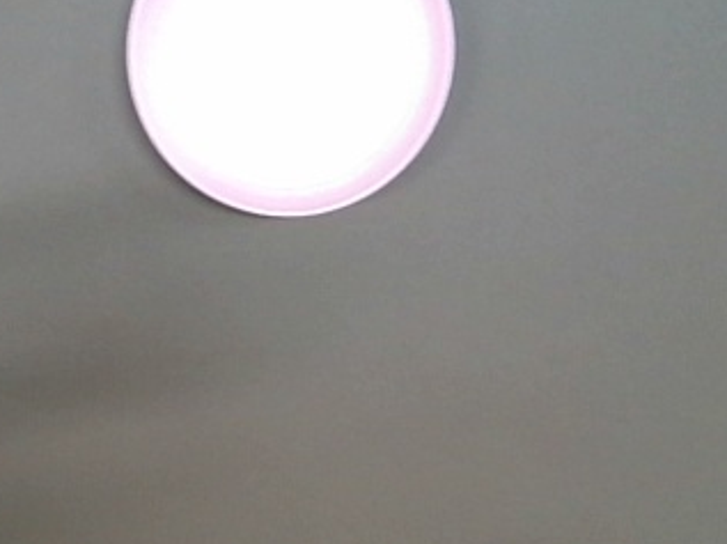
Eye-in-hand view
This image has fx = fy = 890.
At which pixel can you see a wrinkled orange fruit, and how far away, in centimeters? Not in this picture
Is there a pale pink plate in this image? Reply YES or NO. YES
